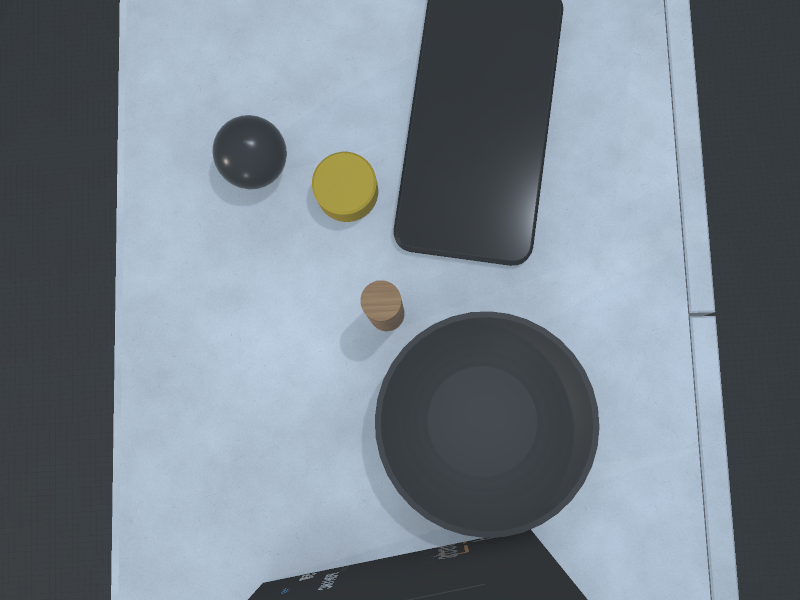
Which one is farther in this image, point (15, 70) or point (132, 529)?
point (15, 70)

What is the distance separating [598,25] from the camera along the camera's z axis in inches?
17.92

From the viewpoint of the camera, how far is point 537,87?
17.44 inches

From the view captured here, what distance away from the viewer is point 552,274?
438 millimetres

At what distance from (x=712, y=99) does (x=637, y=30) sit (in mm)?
1467

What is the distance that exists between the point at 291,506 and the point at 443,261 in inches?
6.17

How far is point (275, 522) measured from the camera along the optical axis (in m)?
0.426

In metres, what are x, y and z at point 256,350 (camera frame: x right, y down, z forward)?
(-0.079, 0.028, 0.438)

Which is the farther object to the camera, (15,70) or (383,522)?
(15,70)

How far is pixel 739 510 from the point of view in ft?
5.452

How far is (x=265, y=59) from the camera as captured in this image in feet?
1.507

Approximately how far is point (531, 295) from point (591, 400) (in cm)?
7.1

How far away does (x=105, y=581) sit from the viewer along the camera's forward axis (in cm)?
168.7

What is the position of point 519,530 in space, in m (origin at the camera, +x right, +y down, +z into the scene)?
(0.058, 0.113, 0.387)

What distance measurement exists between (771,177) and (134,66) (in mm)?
1620

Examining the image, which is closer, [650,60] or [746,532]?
[650,60]

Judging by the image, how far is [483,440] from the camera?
16.68 inches
